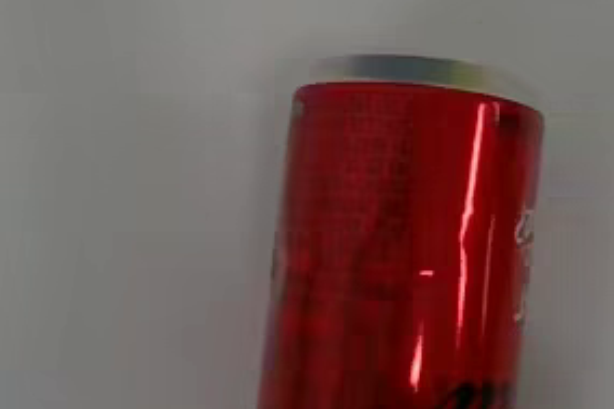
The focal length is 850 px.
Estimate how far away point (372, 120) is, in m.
0.15
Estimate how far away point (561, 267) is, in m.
0.20
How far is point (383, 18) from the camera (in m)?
0.20
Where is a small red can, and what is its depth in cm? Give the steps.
Position in the image: (403, 340)
Edge pixels: (267, 327), (518, 355)
Size in the image = √((518 - 267)² + (355 - 327)²) = 253 px
Physical size ≈ 4.9 cm
Distance from the camera = focal length × physical size / size in the image = 850 × 4.9 / 253 = 16.5 cm
